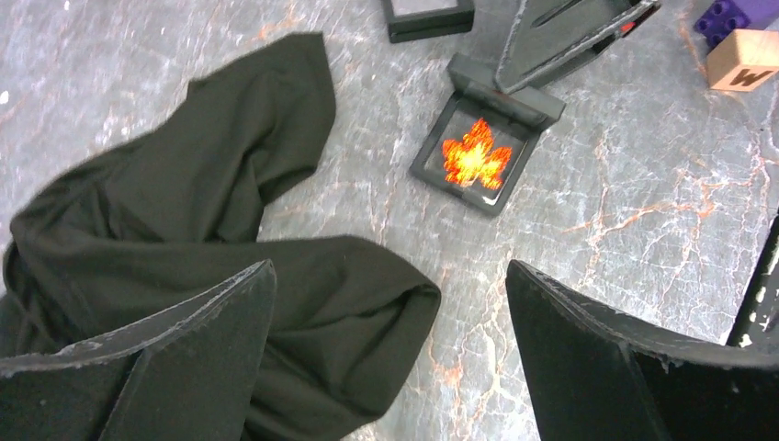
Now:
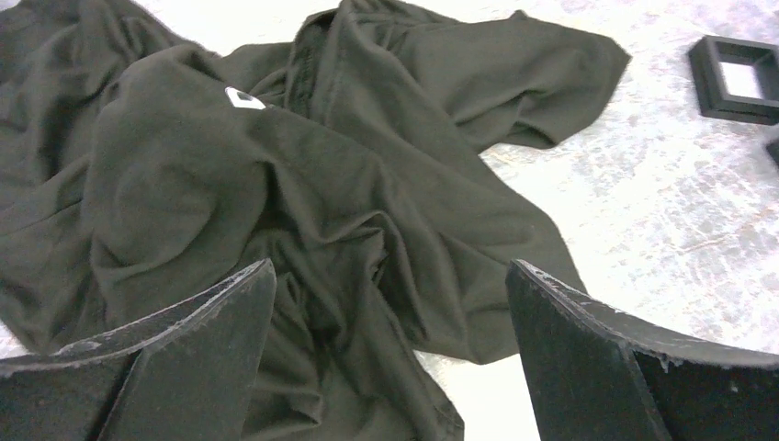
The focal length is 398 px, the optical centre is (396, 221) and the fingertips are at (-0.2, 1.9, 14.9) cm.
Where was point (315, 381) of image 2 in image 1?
out of view
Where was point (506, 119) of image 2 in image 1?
[249, 193]
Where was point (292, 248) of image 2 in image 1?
out of view
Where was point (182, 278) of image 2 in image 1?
out of view
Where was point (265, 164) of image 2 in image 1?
out of view
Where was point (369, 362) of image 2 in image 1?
out of view
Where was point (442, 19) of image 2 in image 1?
[134, 145]
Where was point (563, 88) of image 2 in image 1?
[283, 112]
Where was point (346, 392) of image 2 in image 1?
out of view
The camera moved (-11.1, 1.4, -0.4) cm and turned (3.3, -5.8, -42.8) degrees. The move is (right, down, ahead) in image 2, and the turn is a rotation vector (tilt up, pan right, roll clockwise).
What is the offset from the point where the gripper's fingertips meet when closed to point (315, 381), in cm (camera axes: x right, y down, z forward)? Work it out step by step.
Same point in image 1: out of view, so can't triangulate
Estimated depth ~ 19.7 cm
Right of the camera = (x - centre x) * depth / focal length = (315 - 396) * 19.7 / 398 = -4.0 cm
Down from the camera = (y - centre y) * depth / focal length = (381 - 221) * 19.7 / 398 = 7.9 cm
Offset = (right, down, depth) - fingertips = (-4.0, 7.9, 19.7) - (-0.2, 1.9, 14.9) = (-3.8, 6.0, 4.8) cm
Is that point where the fingertips would close? no
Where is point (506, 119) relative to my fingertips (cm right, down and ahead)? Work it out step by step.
Same point in image 1: (249, 193)
Lens distortion: small
Without the rotation = (249, 193) rotated by (-3.3, 5.8, 42.8) degrees = (338, 139)
Disparity in x = 338 - 506 = -168 px
Pixels from centre = 338 - 396 = -58 px
Depth = (focal length * move right - pixels from centre * move ahead) / disparity = (398 * (-11.1) - (-58) * (-0.4)) / (-168) = (-4417.8 - 23.2) / (-168) = -4441 / (-168) = 26.4 cm
Right of the camera = (x - centre x) * depth / focal length = (506 - 396) * 26.4 / 398 = 7.3 cm
Down from the camera = (y - centre y) * depth / focal length = (119 - 221) * 26.4 / 398 = -6.8 cm
Offset = (right, down, depth) - fingertips = (7.3, -6.8, 26.4) - (-0.2, 1.9, 14.9) = (7.5, -8.7, 11.5) cm
Is that point where the fingertips would close? no
